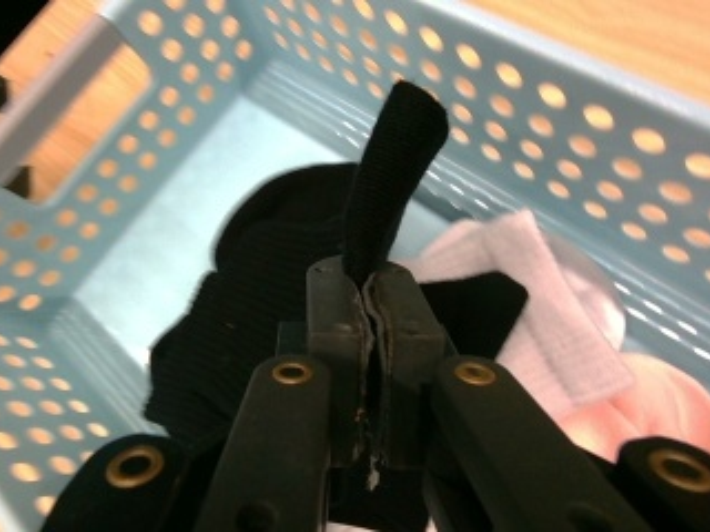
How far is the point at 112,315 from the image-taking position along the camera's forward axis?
233 millimetres

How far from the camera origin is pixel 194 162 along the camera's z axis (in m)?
0.249

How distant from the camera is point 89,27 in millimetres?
179

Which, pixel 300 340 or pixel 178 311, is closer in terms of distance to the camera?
pixel 300 340

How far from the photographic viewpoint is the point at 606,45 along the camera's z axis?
23.3cm

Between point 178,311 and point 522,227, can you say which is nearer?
point 522,227

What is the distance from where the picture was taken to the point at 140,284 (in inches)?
9.24

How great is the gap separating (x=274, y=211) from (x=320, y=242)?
0.101ft

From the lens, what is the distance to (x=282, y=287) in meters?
0.194

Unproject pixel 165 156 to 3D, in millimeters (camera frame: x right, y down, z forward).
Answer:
(-96, -56, 237)

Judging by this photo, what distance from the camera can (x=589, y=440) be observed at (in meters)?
0.175

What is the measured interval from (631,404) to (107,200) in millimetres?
234

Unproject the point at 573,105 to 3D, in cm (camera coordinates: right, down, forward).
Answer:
(6.6, -4.9, 15.2)

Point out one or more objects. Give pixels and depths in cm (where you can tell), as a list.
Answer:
- black fabric (251, 291): 19.6 cm
- white-pink sock (535, 302): 17.6 cm
- black sock (387, 180)

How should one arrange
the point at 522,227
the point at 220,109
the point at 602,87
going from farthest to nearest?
the point at 220,109
the point at 522,227
the point at 602,87

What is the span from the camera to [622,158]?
0.157m

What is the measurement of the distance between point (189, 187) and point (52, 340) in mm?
104

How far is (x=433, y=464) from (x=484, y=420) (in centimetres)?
1.8
